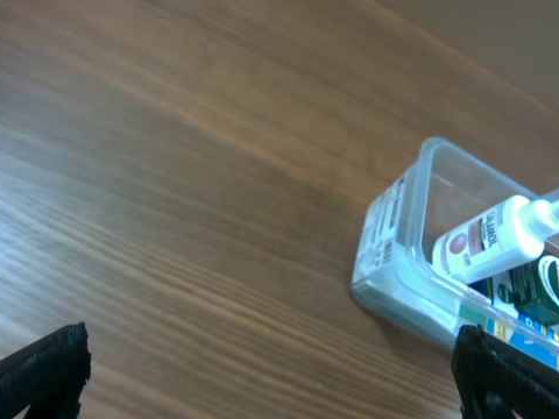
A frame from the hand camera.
Q1. Estimate how far from the lens the spot at (227,376) is.
[A] 3.2 inches [B] 10.3 inches [C] 5.8 inches [D] 18.3 inches
A1. [B] 10.3 inches

Q2. Estimate depth: the spot at (21,121).
[A] 23.3 inches [B] 48.5 inches [C] 11.2 inches
A2. [C] 11.2 inches

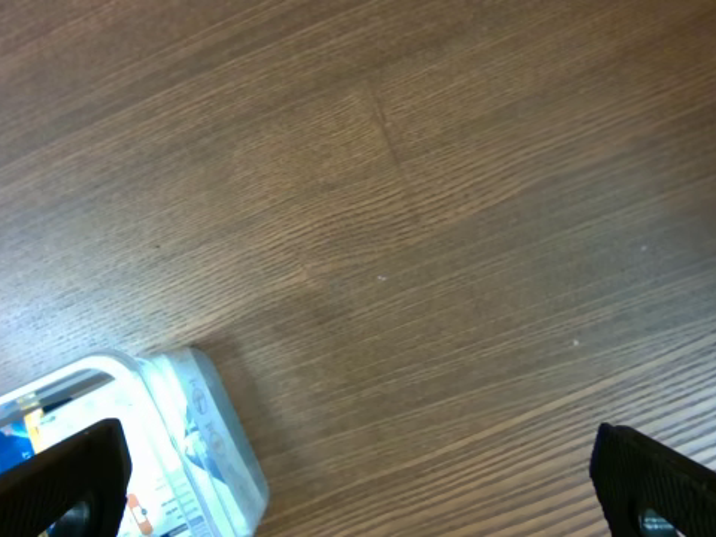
Q3. Estimate how far from the lens the spot at (546,345) is.
[A] 23.9 inches [B] 11.2 inches
A3. [B] 11.2 inches

Q4. Estimate depth: the spot at (58,296).
[A] 7.1 inches [B] 12.3 inches [C] 21.1 inches
A4. [B] 12.3 inches

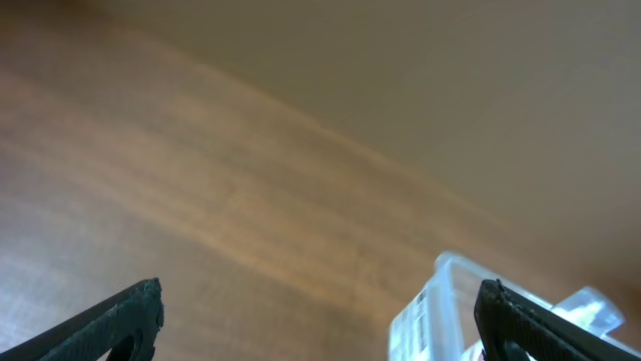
Q5. Estimate how far from the lens the spot at (595,341) is.
[A] 2.4 inches [B] 3.8 inches
A5. [A] 2.4 inches

Q6. Estimate depth: the spot at (148,181).
[A] 12.9 inches [B] 35.6 inches [C] 21.4 inches
A6. [A] 12.9 inches

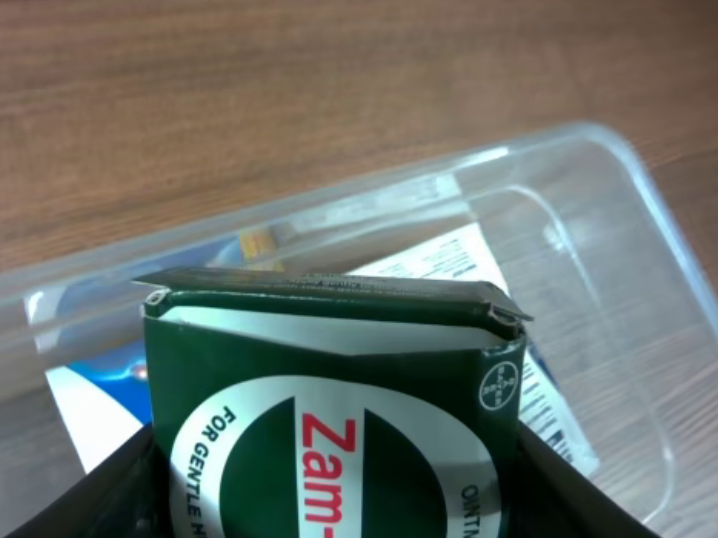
Q7. Estimate how far from the lens the spot at (558,142) is.
[A] 6.3 inches [B] 11.5 inches [C] 21.2 inches
A7. [A] 6.3 inches

Q8. Estimate depth: the spot at (489,203).
[A] 16.5 inches [B] 6.7 inches [C] 10.5 inches
A8. [C] 10.5 inches

